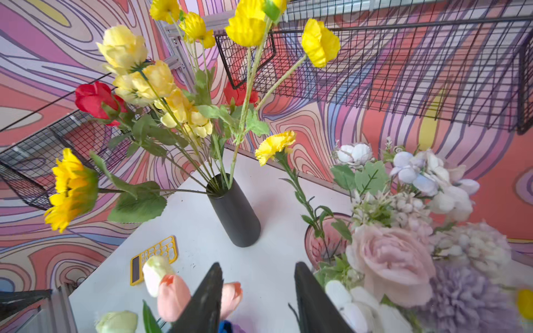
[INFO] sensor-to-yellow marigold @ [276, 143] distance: 27.8 cm
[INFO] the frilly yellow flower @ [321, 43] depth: 17.1 cm
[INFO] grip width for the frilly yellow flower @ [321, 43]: 3.9 cm
